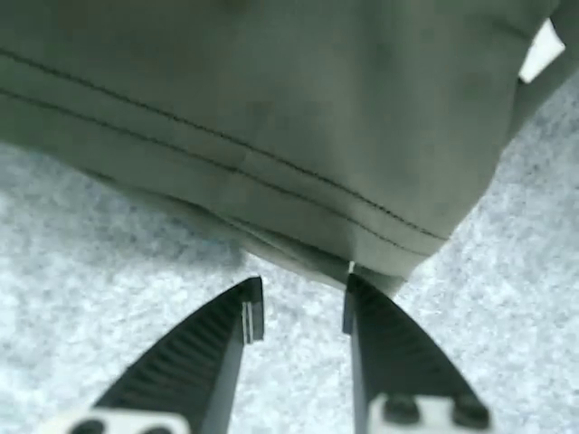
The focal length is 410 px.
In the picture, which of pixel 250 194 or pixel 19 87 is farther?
pixel 250 194

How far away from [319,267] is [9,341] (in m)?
0.10

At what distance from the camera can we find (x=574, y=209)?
15.2 centimetres

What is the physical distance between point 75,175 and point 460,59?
10.6 cm

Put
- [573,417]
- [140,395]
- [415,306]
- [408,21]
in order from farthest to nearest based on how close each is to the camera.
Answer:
[573,417], [415,306], [408,21], [140,395]

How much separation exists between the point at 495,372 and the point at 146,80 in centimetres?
18.2

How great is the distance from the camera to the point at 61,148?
101 mm

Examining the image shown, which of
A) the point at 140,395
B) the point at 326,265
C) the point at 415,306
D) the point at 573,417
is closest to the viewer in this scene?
the point at 140,395

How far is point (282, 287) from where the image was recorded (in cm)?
13.8

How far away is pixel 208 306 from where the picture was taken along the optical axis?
0.367ft

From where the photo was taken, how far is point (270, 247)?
4.87 inches

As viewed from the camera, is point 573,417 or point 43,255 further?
point 573,417

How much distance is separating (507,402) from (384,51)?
0.18m

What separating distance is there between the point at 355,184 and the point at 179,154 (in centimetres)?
5.0

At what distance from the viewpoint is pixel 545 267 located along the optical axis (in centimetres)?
16.1

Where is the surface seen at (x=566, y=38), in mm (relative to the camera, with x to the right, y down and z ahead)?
(81, -52, 118)

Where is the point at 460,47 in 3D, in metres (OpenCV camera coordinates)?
(0.046, -0.046, 0.110)

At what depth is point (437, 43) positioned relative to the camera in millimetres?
108

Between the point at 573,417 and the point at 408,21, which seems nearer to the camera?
the point at 408,21

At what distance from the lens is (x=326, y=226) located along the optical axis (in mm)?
124

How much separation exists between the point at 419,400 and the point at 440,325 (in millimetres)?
92

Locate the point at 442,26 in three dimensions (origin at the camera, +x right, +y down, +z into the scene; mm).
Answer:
(40, -50, 107)

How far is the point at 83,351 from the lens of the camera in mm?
127
